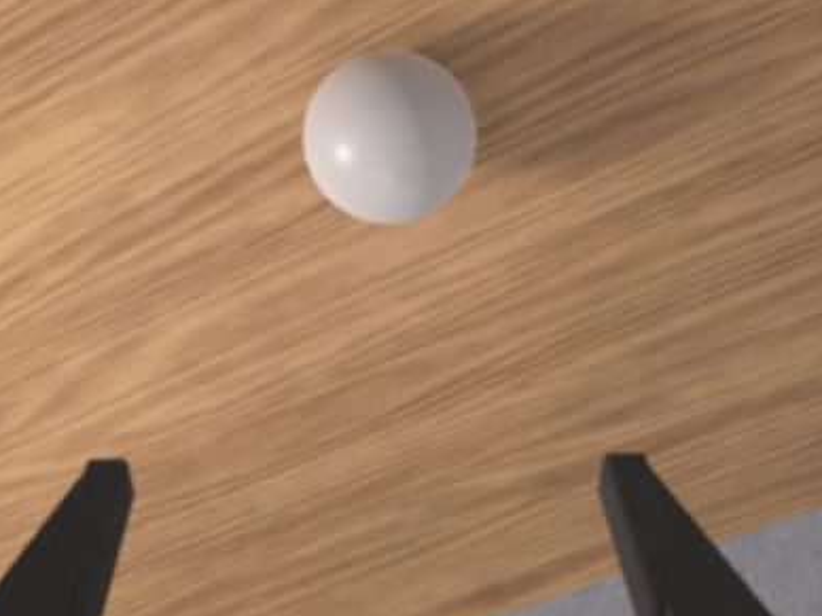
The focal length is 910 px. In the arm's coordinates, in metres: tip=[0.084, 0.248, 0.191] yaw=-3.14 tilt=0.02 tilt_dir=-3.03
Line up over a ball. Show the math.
Ball: pixel (390, 136)
Spot straight below the gripper: (346, 31)
Gap right in the picture ~ 0.014 m
Gap up in the picture ~ -0.017 m
Picture right, in the arm's axes = (cos(yaw), sin(yaw)) = (cos(-3.14), sin(-3.14)) = (-1.000, -0.002)
Picture up, in the arm's axes = (-sin(yaw), cos(yaw)) = (0.002, -1.000)
Move = gap right * picture right + gap up * picture up = 0.014 * (-1.000, -0.002) + (-0.017) * (0.002, -1.000) = (-0.014, 0.017) m
New position = tip + move = (0.084, 0.248) + (-0.014, 0.017) = (0.070, 0.265) m
Length of the move = sqrt((-0.014)**2 + 0.017**2) = 0.022 m
Lined up to begin with (within 0.02 m)? 0.022 >= 0.02, so no
